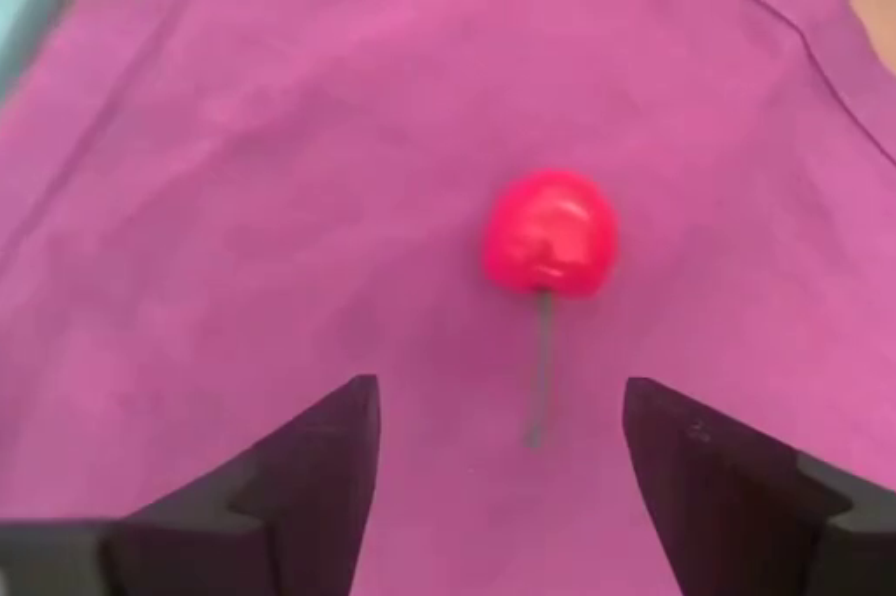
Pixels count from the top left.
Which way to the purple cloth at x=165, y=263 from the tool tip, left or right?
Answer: Left.
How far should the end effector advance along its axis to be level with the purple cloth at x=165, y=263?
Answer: Roughly 0.5 centimeters.
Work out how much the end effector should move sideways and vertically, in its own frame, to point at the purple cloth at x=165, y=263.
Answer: Left by 6.5 centimeters / up by 2.7 centimeters.
